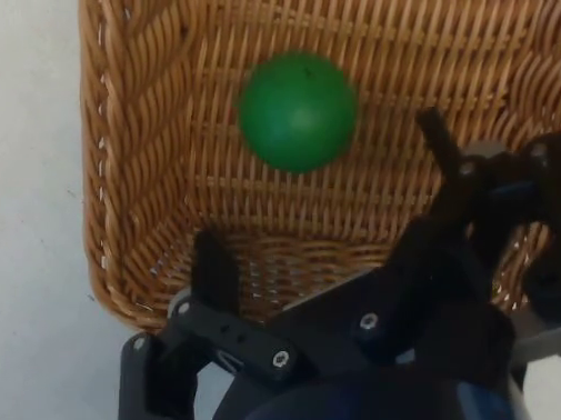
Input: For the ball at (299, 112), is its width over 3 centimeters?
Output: Yes
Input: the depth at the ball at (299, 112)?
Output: 25.0 centimeters from the camera.
